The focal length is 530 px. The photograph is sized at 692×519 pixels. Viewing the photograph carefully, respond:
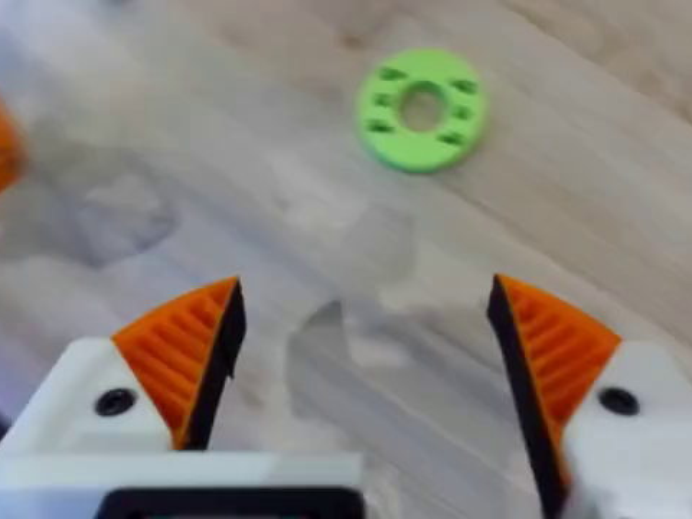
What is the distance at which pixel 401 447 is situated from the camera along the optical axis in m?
0.377

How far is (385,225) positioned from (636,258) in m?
0.180

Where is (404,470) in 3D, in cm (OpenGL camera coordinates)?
(4.2, -15.1, -37.7)

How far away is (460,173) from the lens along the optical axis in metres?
0.379

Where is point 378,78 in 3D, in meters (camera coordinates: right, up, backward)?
(0.023, 0.126, -0.364)

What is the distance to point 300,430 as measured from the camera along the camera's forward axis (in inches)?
15.02

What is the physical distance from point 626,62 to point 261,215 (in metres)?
0.286

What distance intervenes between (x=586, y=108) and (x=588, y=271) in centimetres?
11.8

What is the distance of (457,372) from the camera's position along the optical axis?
0.376 meters

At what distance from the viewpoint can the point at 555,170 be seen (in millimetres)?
375

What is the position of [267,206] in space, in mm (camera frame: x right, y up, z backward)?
(-57, 39, -386)

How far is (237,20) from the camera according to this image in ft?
1.285

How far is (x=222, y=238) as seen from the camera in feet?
1.272

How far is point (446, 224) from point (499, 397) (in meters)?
0.129

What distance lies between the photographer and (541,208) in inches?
14.77

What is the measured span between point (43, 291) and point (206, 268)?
0.122 meters

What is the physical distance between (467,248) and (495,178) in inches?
2.16

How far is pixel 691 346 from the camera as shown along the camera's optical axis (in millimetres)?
367
